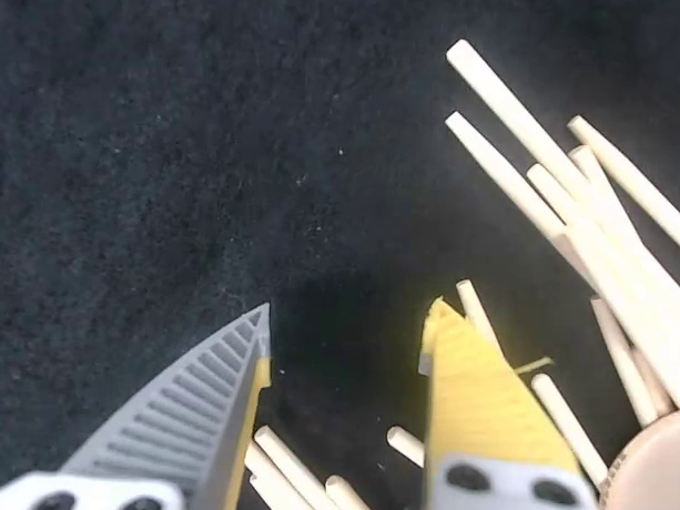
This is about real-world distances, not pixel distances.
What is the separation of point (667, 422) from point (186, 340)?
13.7 centimetres

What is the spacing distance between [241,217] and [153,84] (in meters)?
0.04

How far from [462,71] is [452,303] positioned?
0.07 meters

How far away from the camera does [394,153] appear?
0.14 metres

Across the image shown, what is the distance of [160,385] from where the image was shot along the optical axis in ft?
0.32

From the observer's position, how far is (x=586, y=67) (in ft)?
0.45

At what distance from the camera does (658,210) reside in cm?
13.5

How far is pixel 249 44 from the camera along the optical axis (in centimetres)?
12.8

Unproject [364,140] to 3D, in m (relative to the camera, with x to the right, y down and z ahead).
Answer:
(0.007, -0.031, 0.136)

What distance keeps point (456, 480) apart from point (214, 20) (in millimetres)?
116

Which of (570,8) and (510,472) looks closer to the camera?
(510,472)

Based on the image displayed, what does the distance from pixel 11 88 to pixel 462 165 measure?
118mm

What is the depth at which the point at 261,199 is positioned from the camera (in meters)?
0.14

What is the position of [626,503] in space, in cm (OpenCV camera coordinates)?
(8.3, 7.2, 14.5)

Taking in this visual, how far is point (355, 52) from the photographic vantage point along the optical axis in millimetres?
130

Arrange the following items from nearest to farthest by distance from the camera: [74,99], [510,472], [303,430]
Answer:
[510,472] < [74,99] < [303,430]

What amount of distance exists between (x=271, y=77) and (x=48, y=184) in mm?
64

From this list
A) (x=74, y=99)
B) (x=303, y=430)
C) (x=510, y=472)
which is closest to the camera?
(x=510, y=472)

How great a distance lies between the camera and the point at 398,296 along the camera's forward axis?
0.479 ft

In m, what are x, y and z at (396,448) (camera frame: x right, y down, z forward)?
(0.018, 0.060, 0.156)

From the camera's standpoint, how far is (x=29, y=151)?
5.04 inches
